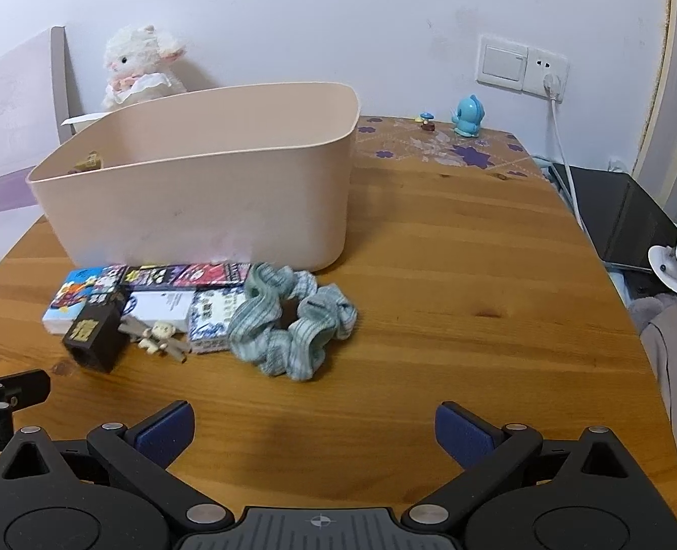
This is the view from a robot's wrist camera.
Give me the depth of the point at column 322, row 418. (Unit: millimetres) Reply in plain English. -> 220mm from the camera.
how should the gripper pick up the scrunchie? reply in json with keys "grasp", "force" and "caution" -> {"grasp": "pinch one side of the fabric ring from above", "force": "light, since it's soft and squishes easily", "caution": "avoid snagging the small boxes right beside it"}
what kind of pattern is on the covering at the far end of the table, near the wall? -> purple flower or star-like shapes
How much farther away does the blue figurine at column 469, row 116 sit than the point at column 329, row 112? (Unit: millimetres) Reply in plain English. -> 168mm, approximately.
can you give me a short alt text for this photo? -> a robot gripper faces a wooden table holding a big pale bin, some small boxes, a scrunchie and a few little toys.
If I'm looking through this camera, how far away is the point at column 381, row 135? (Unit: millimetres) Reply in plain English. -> That's 572mm.
